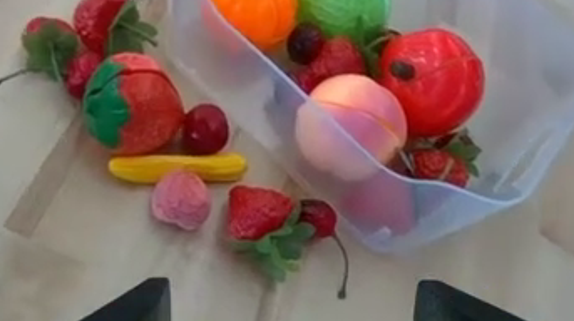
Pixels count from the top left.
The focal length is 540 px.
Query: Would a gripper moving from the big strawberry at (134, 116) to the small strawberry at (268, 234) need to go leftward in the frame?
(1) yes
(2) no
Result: (2) no
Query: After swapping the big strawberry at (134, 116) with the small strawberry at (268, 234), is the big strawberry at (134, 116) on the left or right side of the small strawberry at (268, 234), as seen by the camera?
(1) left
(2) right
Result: (2) right
